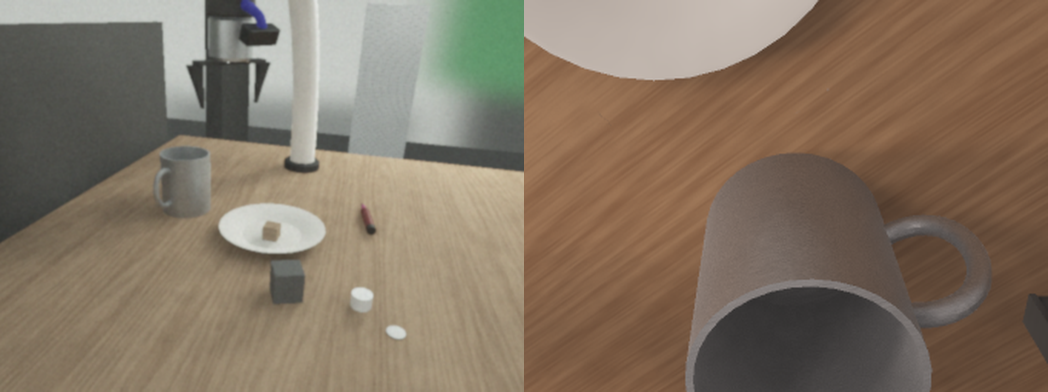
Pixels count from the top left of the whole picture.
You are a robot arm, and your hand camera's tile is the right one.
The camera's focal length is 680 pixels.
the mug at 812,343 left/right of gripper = Right
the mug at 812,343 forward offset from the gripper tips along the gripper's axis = 183 mm
